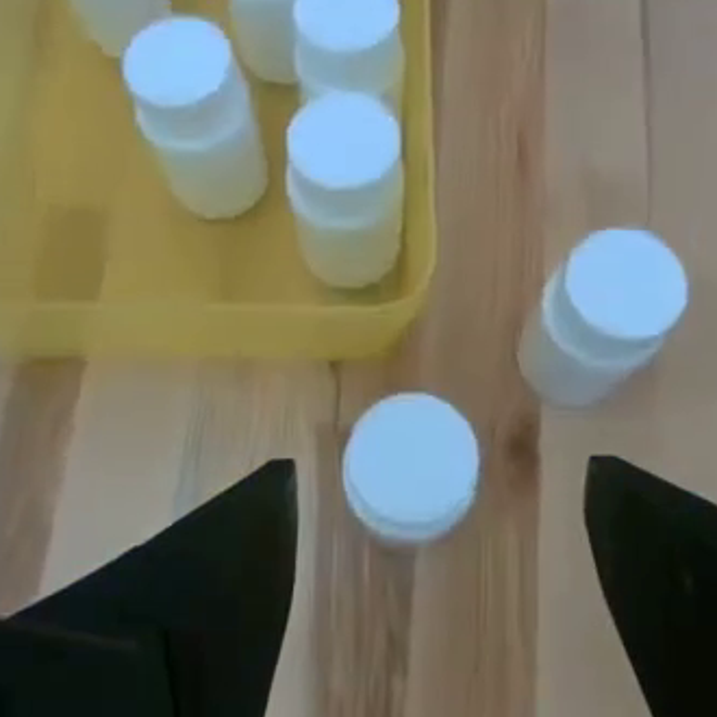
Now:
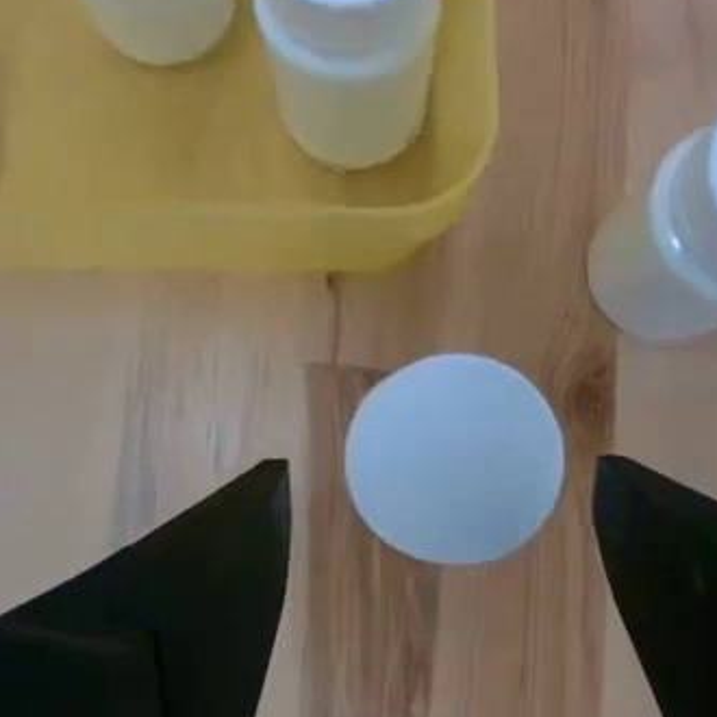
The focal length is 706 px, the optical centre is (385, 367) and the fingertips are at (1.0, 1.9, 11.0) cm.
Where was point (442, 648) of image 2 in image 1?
[415, 636]
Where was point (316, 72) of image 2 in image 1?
[323, 225]
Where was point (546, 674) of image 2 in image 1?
[494, 658]
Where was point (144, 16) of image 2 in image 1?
[209, 188]
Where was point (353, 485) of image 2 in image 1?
[349, 490]
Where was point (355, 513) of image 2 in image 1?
[350, 521]
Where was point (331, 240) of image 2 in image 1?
[328, 330]
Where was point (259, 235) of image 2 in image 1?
[286, 327]
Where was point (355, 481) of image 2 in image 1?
[351, 484]
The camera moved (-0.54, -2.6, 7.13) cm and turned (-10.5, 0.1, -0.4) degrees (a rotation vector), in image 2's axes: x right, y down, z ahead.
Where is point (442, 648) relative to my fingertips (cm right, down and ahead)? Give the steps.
Match in image 1: (415, 636)
Lens distortion: small
Corrected for the turn = (415, 636) rotated by (10.5, -0.1, 0.4) degrees = (411, 496)
Parallax in y = 496 - 648 = -152 px
Pixels from centre = 496 - 367 = 129 px
Depth = (focal length * move down - pixels from centre * move ahead) / parallax = (706 * (-2.6) - 129 * 7.13) / (-152) = (-1835.6 - 919.77) / (-152) = -2755.37 / (-152) = 18.1 cm
Right of the camera = (x - centre x) * depth / focal length = (442 - 385) * 18.1 / 706 = 1.5 cm
Down from the camera = (y - centre y) * depth / focal length = (648 - 367) * 18.1 / 706 = 7.2 cm
Offset = (right, down, depth) - fingertips = (1.5, 7.2, 18.1) - (1.0, 1.9, 11.0) = (0.5, 5.3, 7.1) cm
Would the fingertips close on that exact spot? no
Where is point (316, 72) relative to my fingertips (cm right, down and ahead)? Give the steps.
Match in image 1: (323, 225)
Lens distortion: small, but there's too little parallax to triangulate reliably
Depth ~ 14.4 cm
Right of the camera = (x - centre x) * depth / focal length = (316 - 385) * 14.4 / 706 = -1.4 cm
Down from the camera = (y - centre y) * depth / focal length = (72 - 367) * 14.4 / 706 = -6.0 cm
Offset = (right, down, depth) - fingertips = (-1.4, -6.0, 14.4) - (1.0, 1.9, 11.0) = (-2.4, -7.9, 3.4) cm
Would the fingertips close on that exact spot? no
